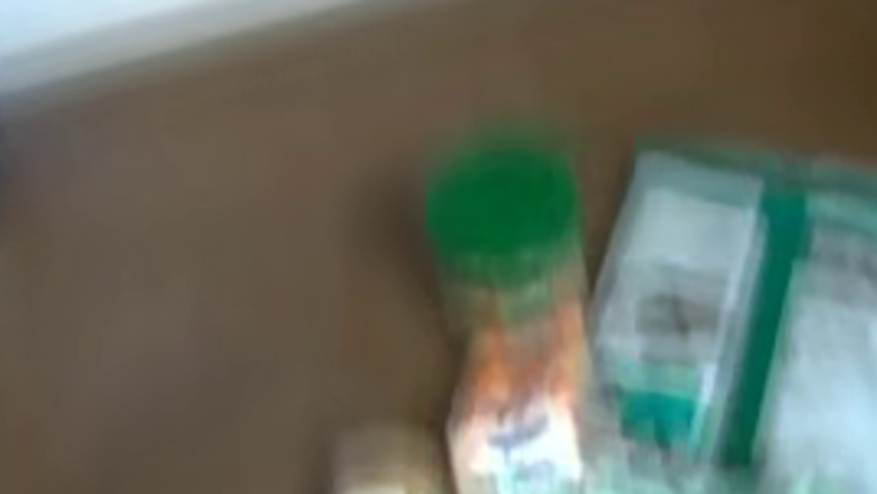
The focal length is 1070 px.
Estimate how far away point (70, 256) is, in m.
0.58
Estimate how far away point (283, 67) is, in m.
0.66
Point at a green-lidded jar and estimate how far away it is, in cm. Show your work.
Pixel: (502, 197)
Endpoints: (495, 136), (513, 325)
Span in the image = sqrt((513 - 495)**2 + (325 - 136)**2) = 190 px
Real span ~ 8.1 cm
Distance = focal length * real span / span in the image = 1070 * 8.1 / 190 = 45.6 cm
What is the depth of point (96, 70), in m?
0.69
